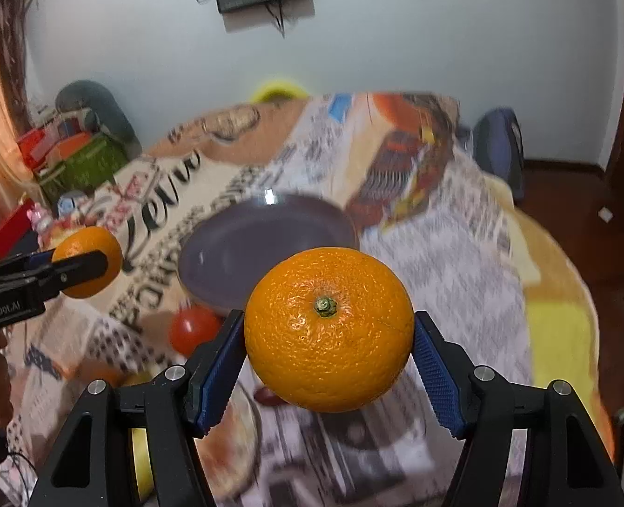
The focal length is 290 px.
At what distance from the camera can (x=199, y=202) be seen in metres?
0.418

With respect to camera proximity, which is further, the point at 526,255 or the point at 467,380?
the point at 526,255

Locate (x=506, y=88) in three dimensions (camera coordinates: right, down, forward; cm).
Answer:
(97.0, -83.1, 102.1)

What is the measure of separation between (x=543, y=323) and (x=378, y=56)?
1.272 metres

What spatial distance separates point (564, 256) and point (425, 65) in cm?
116.6

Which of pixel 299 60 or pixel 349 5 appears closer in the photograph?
pixel 349 5

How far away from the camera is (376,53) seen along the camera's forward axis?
1.034 m

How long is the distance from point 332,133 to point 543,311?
1.416ft

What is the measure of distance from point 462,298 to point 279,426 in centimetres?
18.6

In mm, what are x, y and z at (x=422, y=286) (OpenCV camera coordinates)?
(100, 30, 247)

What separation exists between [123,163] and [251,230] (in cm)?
158.8

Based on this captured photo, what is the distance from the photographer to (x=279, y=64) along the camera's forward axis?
3.635 ft

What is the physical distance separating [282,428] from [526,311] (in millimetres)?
231

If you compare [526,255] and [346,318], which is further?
[526,255]

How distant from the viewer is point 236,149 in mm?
514

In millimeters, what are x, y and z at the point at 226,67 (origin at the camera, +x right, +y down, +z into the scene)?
(-421, -879, 1117)

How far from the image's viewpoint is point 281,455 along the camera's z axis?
0.165 metres

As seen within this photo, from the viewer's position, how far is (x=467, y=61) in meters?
0.976

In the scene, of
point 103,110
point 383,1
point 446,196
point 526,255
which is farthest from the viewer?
point 103,110

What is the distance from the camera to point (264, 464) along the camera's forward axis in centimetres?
16.0

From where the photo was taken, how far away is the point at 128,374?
0.711 ft

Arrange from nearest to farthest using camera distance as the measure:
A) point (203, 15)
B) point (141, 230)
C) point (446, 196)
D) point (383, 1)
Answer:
point (446, 196) → point (141, 230) → point (383, 1) → point (203, 15)

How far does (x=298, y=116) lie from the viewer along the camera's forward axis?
1.844 ft
